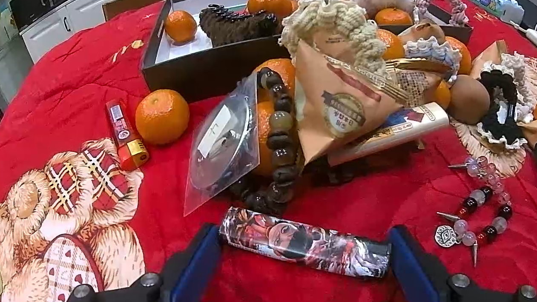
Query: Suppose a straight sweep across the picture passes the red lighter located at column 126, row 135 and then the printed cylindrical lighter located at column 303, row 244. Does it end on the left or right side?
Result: Right.
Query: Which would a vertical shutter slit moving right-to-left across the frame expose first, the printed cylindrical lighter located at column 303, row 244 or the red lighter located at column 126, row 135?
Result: The printed cylindrical lighter.
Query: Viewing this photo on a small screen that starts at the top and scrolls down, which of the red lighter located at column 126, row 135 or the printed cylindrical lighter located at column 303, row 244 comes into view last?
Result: The printed cylindrical lighter.
